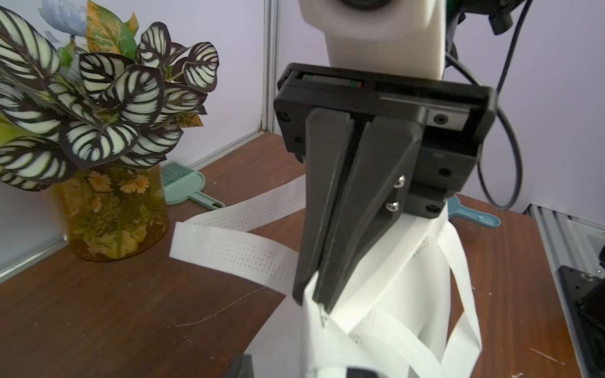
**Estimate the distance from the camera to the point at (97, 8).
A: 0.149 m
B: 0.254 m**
B

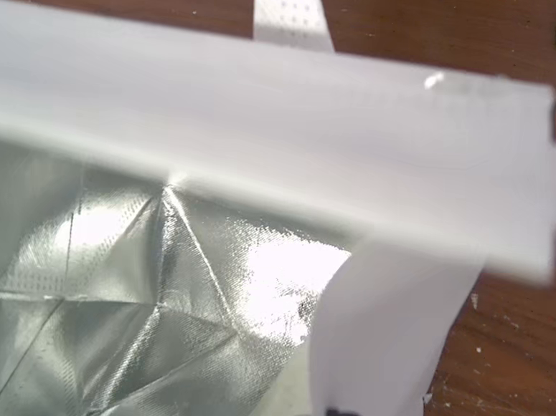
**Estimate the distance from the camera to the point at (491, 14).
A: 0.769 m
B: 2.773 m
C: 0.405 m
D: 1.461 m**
C

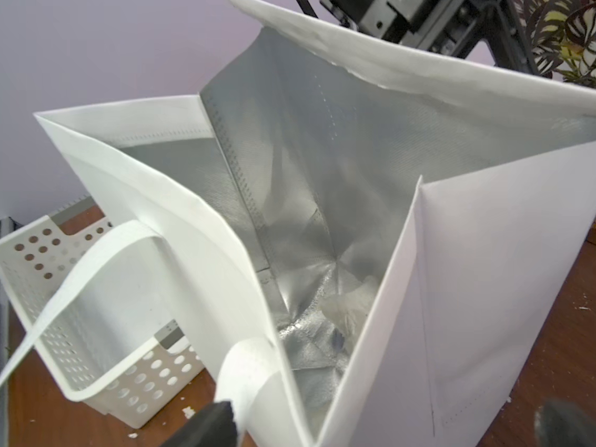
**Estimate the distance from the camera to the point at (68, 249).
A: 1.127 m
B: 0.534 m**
B

